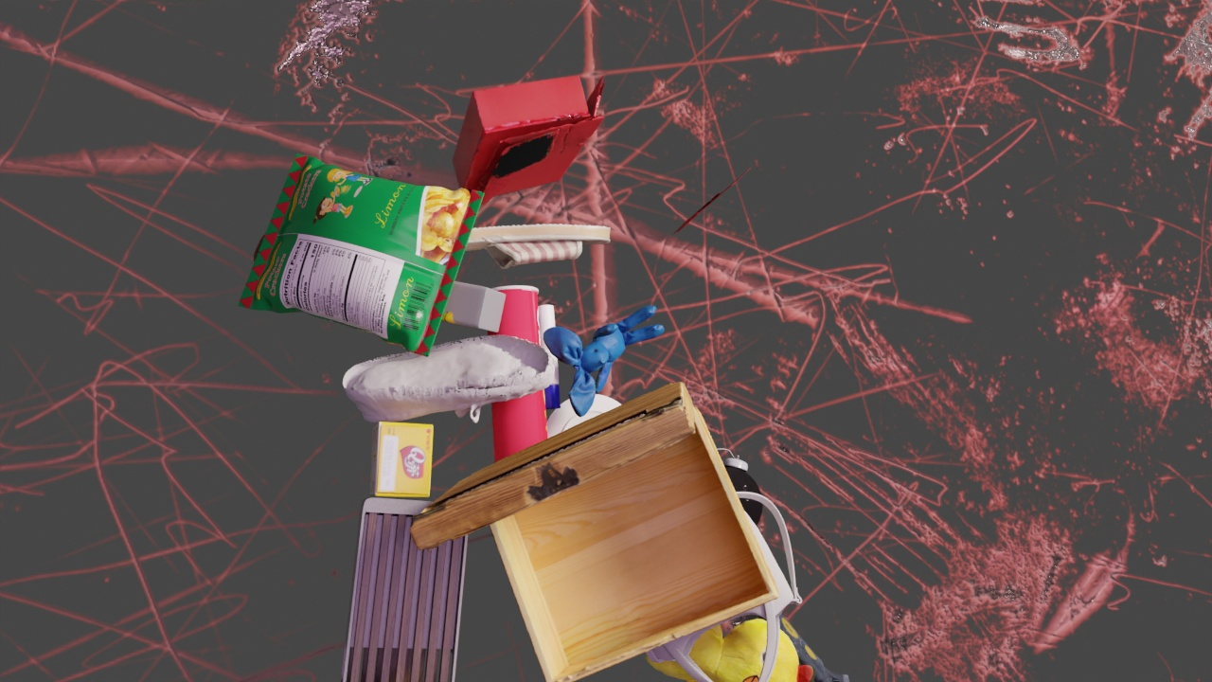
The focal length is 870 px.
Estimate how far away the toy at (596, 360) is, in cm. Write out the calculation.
Opposite edges: (551, 353), (656, 308)
Real span ≈ 14.7 cm
Span in the image = √((656 − 551)² + (353 − 308)²) = 114 px
Depth = focal length × real span / span in the image = 870 × 14.7 / 114 = 112.2 cm
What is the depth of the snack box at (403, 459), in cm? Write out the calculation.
Opposite edges: (403, 422), (403, 497)
Real span ≈ 8.7 cm
Span in the image = 497 − 422 = 75 px
Depth = focal length × real span / span in the image = 870 × 8.7 / 75 = 100.9 cm
